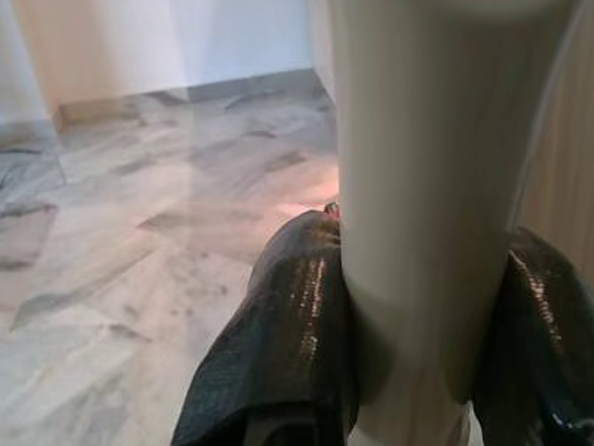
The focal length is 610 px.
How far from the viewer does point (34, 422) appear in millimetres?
1122

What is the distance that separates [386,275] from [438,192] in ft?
0.042

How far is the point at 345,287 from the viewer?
0.243 ft

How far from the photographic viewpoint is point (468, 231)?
0.063 metres

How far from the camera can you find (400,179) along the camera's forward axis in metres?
0.060

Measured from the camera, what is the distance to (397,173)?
0.196 ft

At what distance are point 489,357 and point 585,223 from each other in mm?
883

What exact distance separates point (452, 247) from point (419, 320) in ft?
0.038

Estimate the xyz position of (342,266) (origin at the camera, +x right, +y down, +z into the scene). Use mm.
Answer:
(6, 5, 75)

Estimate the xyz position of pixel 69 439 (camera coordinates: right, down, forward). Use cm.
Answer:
(-38.1, 36.4, 107.6)

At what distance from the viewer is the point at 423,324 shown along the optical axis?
71 mm

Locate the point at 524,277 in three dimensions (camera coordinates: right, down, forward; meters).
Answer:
(0.028, 0.007, 0.071)

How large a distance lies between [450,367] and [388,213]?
0.027 metres

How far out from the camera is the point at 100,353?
1261 mm

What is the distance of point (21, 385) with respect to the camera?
47.71 inches

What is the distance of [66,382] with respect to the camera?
119.8cm
